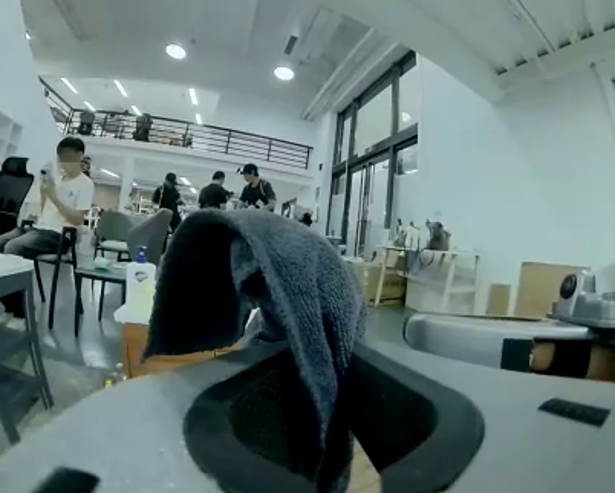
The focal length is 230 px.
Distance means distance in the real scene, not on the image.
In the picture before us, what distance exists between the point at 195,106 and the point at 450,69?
241.60 inches

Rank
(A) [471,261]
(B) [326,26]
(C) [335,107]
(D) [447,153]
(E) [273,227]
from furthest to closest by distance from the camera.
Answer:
(C) [335,107], (B) [326,26], (D) [447,153], (A) [471,261], (E) [273,227]

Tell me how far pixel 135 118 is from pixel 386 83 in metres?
6.277

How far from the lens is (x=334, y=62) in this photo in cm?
452.2

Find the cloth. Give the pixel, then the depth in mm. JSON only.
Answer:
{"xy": [282, 282], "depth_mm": 81}

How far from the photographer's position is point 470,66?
1.481 metres

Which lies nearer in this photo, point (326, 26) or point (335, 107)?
point (326, 26)

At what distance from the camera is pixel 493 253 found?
196.8 cm

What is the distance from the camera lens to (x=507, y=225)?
5.973 ft

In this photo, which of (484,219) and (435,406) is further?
(484,219)

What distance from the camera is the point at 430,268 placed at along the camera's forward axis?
79.83 inches

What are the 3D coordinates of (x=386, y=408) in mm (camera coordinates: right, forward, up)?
(27, 72, -58)

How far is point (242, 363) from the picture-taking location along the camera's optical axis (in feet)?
0.246

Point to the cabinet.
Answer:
[165,362]

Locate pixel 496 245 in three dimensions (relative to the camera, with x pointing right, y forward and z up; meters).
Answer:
(1.916, 1.931, -0.028)

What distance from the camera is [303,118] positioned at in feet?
20.988

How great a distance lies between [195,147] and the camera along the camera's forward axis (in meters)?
5.579

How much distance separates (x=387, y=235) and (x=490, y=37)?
94.82 inches

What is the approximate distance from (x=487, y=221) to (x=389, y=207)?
202.5cm
